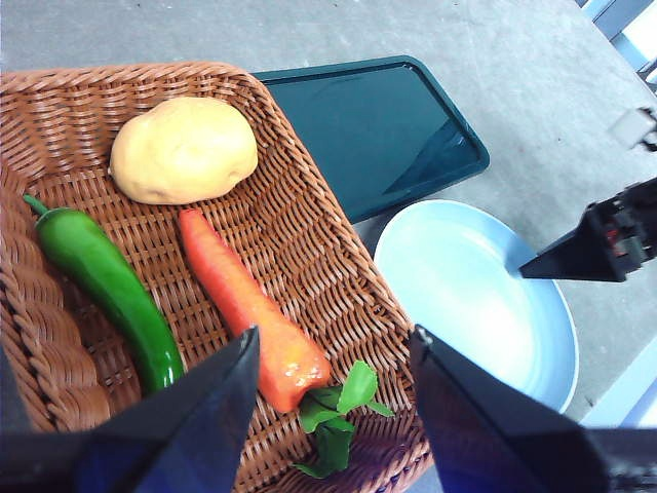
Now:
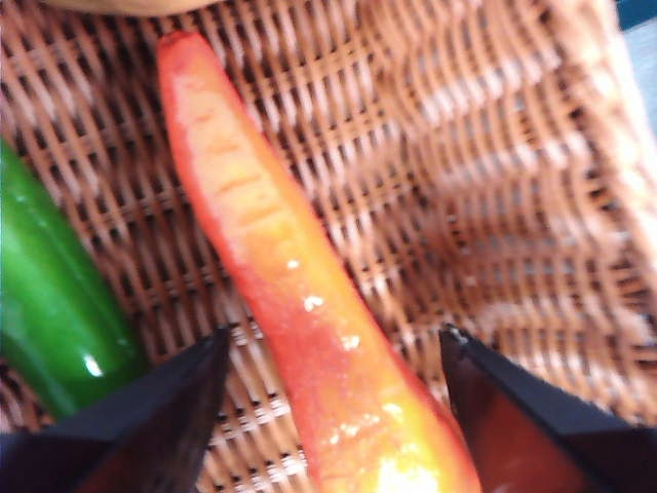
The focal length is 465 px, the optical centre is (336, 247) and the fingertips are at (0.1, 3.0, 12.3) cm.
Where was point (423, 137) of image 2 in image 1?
[283, 251]
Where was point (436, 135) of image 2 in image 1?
[288, 249]
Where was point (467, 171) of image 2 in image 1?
[302, 259]
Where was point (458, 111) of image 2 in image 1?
[294, 237]
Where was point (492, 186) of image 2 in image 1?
[311, 262]
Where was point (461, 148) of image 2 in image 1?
[298, 251]
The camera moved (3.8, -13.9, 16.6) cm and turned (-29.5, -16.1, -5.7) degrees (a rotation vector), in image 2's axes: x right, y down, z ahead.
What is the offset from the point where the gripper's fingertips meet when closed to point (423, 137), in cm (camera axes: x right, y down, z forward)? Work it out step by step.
Match in image 1: (283, 251)
Lens distortion: small
Without the rotation = (283, 251) rotated by (29.5, 16.1, 5.7) degrees = (433, -13)
Parallax in y = -13 - 137 = -150 px
Pixels from centre = -13 - 247 = -260 px
Depth = (focal length · move down - pixels from centre · move ahead) / parallax = (465 · (-13.9) - (-260) · 16.6) / (-150) = (-6463.5 - (-4316)) / (-150) = -2147.5 / (-150) = 14.3 cm
Right of the camera = (x - centre x) · depth / focal length = (423 - 336) · 14.3 / 465 = 2.7 cm
Down from the camera = (y - centre y) · depth / focal length = (137 - 247) · 14.3 / 465 = -3.4 cm
From the fingertips = (right, down, depth) - fingertips = (2.7, -3.4, 14.3) - (0.1, 3.0, 12.3) = (2.6, -6.4, 2.0) cm
Between the fingers? no
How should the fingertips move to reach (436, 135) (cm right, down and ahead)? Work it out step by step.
Match in image 1: (288, 249)
Lens distortion: small
Without the rotation = (288, 249) rotated by (29.5, 16.1, 5.7) degrees = (439, -15)
Parallax in y = -15 - 135 = -150 px
Pixels from centre = -15 - 247 = -262 px
Depth = (focal length · move down - pixels from centre · move ahead) / parallax = (465 · (-13.9) - (-262) · 16.6) / (-150) = (-6463.5 - (-4349.2)) / (-150) = -2114.3 / (-150) = 14.1 cm
Right of the camera = (x - centre x) · depth / focal length = (436 - 336) · 14.1 / 465 = 3.0 cm
Down from the camera = (y - centre y) · depth / focal length = (135 - 247) · 14.1 / 465 = -3.4 cm
From the fingertips = (right, down, depth) - fingertips = (3.0, -3.4, 14.1) - (0.1, 3.0, 12.3) = (2.9, -6.4, 1.8) cm
Between the fingers? no
